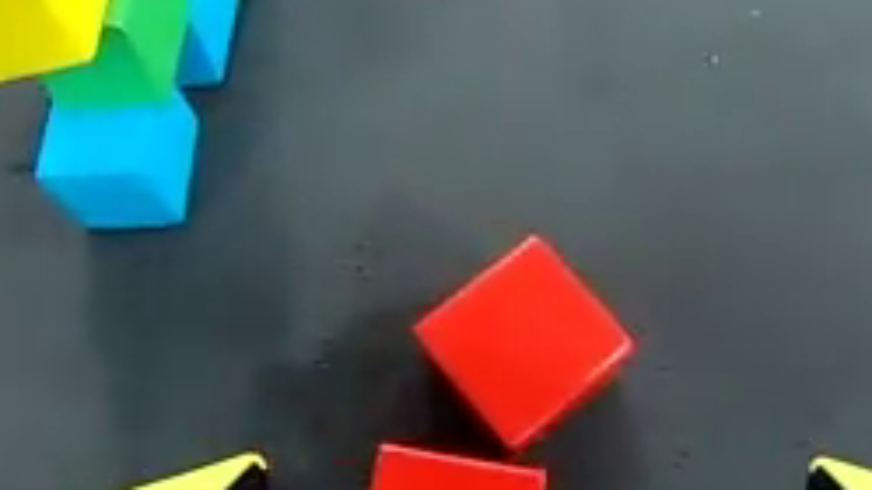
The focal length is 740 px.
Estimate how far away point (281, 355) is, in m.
0.16
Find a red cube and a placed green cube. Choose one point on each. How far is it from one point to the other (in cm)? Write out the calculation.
Red cube: pixel (520, 341), depth ≈ 13.7 cm
Placed green cube: pixel (145, 12), depth ≈ 13.8 cm
Difference in the image plane ≈ 10.4 cm
Depth difference = 13.8 − 13.7 = 0.1 cm
Total distance = √(difference in the image plane² + depth difference²) = √(10.4² + 0.1²) = 10.4 cm
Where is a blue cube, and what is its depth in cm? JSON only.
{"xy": [117, 159], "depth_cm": 14.6}
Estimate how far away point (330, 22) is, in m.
0.20
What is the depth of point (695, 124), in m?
0.19
